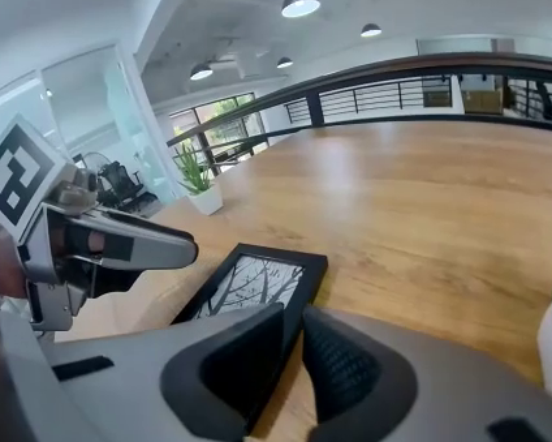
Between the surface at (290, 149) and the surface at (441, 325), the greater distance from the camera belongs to the surface at (290, 149).
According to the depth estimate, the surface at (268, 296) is 7 inches from the camera.
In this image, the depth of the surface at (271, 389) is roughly 4 inches.
